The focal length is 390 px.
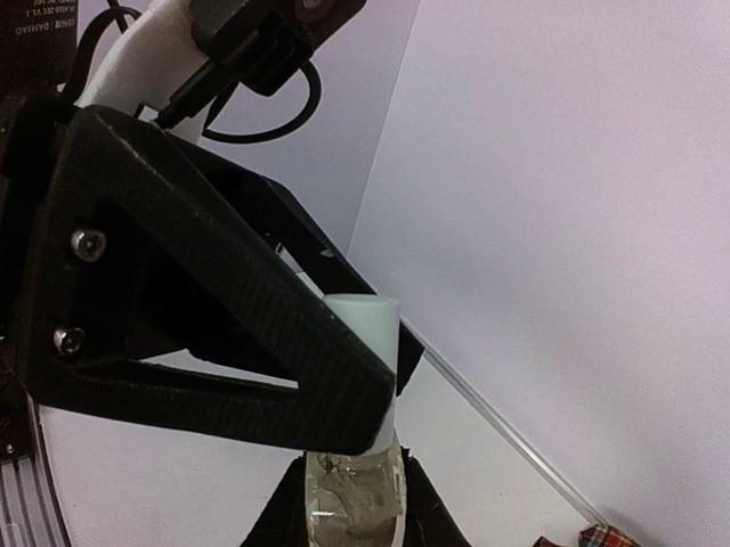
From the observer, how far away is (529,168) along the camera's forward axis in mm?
592

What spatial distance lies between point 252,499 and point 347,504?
0.498m

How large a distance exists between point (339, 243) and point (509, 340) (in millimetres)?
479

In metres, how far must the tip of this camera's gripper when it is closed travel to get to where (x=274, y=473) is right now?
0.492

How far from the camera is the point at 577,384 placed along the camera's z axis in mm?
581

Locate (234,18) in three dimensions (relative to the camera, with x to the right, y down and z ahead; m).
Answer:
(-0.032, -0.066, 0.084)

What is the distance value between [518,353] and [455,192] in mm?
324

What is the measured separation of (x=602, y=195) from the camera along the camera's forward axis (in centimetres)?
50.3

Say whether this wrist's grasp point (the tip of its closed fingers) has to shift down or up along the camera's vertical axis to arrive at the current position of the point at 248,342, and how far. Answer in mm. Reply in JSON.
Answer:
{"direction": "up", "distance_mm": 30}

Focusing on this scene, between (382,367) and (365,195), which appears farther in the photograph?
(365,195)

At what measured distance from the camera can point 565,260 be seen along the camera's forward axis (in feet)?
1.879

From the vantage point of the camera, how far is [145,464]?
45.5 centimetres

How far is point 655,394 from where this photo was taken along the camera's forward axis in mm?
472

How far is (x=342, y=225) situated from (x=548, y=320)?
52.4 cm

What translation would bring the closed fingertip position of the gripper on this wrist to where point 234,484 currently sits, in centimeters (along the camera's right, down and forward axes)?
(-17.2, 24.2, 38.3)

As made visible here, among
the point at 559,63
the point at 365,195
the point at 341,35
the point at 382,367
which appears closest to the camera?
the point at 382,367

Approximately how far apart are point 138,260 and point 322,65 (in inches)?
27.17

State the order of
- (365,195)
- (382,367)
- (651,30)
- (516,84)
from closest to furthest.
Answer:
(382,367) → (651,30) → (516,84) → (365,195)

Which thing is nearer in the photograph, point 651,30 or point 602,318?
point 651,30

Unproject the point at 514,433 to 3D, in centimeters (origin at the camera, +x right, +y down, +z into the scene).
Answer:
(30.5, 30.7, 67.4)

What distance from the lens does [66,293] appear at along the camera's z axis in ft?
0.212

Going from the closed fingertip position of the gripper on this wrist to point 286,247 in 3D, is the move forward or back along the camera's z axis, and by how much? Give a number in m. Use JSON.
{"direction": "forward", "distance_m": 0.025}

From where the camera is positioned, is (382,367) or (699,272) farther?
(699,272)

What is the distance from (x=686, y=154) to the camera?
38.9 cm

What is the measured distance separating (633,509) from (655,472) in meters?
0.097

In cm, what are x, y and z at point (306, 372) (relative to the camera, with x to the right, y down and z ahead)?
(-0.8, 1.6, 6.3)

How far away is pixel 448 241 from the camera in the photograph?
753mm
